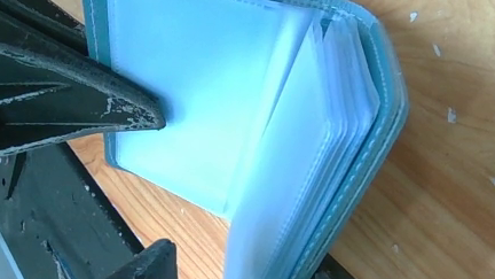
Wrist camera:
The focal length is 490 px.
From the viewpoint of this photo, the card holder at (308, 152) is 11 cm away.
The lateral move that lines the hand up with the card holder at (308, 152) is 2 cm to the right.
